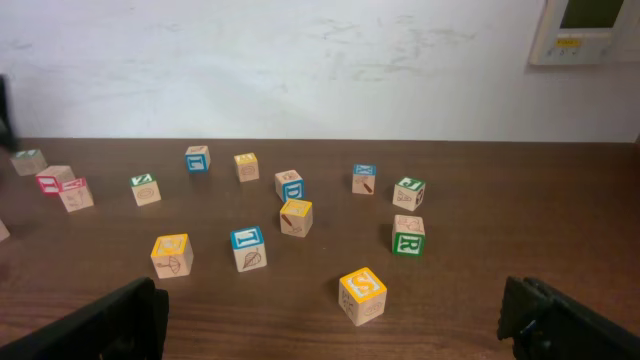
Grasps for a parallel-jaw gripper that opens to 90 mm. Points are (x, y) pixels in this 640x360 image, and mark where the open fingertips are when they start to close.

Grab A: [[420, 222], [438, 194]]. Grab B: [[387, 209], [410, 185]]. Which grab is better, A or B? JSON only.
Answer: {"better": "B", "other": "slips"}

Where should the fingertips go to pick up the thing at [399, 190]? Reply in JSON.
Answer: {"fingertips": [[390, 192], [430, 205]]}

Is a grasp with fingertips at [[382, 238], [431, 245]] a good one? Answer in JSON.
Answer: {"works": true}

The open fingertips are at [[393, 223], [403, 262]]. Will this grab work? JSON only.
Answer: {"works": true}

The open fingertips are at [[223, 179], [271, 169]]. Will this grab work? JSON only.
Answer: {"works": true}

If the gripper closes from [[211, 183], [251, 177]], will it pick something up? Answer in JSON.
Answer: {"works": false, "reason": "finger_hits_object"}

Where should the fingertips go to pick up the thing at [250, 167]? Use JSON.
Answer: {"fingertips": [[228, 176], [266, 171]]}

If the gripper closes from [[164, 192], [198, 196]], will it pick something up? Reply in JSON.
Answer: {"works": false, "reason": "finger_hits_object"}

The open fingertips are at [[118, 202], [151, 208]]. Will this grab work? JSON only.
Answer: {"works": false, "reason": "slips"}

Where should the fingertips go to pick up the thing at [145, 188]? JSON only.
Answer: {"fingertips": [[129, 193], [163, 197]]}

